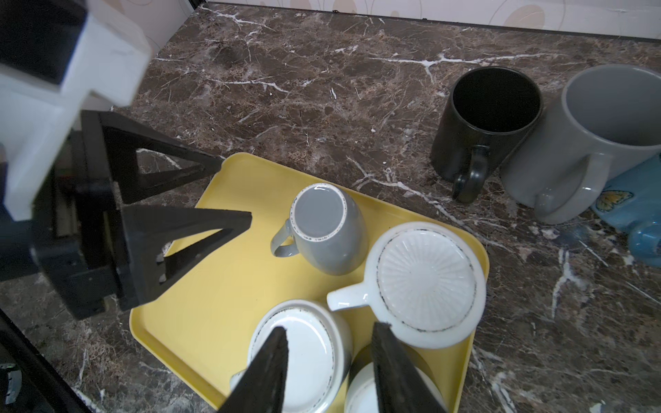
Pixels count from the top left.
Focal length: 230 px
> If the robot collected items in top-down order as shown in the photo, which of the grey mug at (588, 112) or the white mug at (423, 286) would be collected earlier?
the grey mug
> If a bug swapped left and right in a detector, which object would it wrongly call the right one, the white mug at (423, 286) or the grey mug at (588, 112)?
the white mug
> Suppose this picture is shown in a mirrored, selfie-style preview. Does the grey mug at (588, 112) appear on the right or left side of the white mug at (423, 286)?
left
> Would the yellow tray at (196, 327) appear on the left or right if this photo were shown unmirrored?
left
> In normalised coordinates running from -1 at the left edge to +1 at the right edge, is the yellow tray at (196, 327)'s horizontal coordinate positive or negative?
negative
